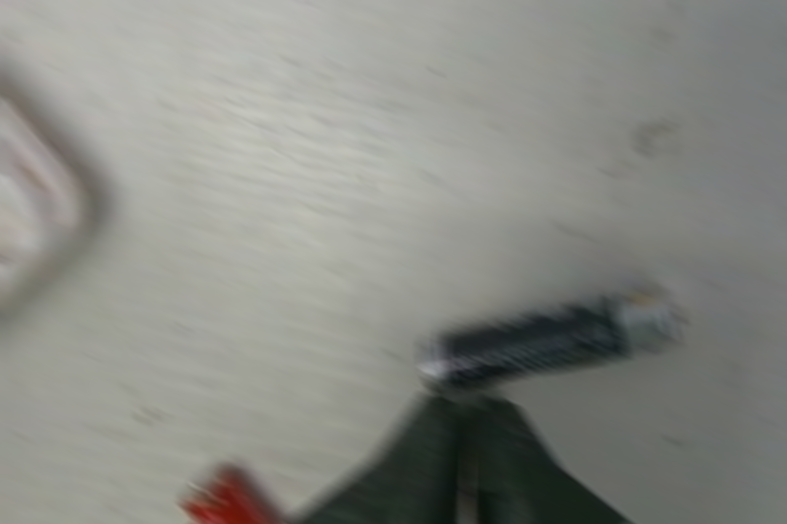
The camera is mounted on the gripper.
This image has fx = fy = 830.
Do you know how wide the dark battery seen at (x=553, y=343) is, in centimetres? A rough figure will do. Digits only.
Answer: 1
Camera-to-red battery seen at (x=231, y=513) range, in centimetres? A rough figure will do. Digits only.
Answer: 16
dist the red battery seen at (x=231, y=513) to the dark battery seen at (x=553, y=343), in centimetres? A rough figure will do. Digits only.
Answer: 7
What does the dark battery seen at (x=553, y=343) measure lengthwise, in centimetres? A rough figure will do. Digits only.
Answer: 4
